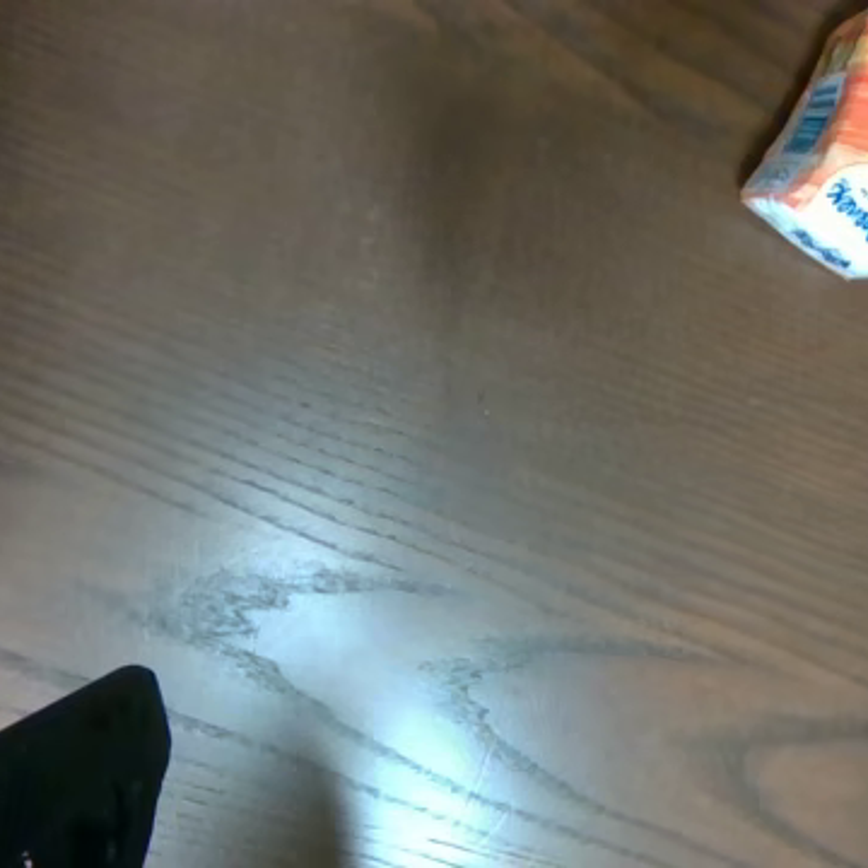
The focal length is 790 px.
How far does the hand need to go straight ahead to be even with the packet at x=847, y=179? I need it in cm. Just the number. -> 18.4
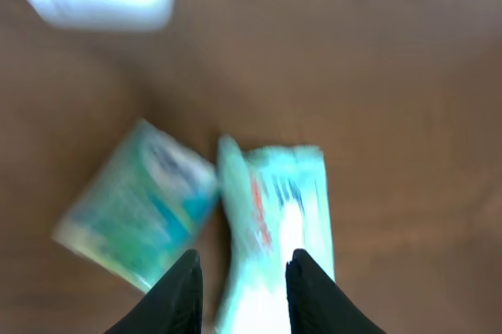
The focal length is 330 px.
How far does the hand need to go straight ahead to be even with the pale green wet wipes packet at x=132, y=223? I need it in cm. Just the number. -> 5.8
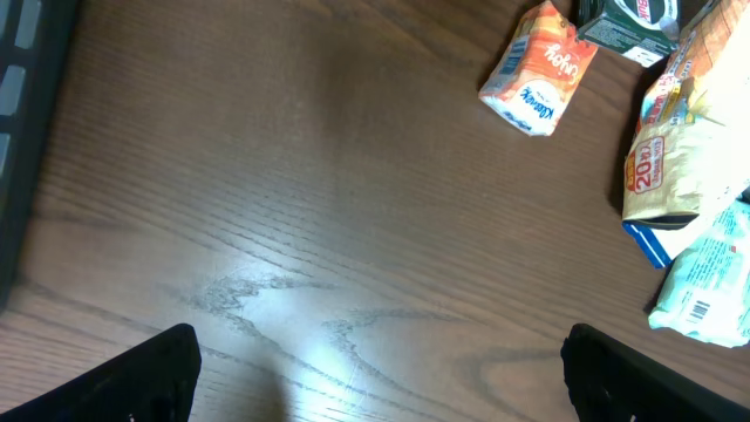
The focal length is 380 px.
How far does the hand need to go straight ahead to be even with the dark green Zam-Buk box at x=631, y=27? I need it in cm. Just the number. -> 19.4
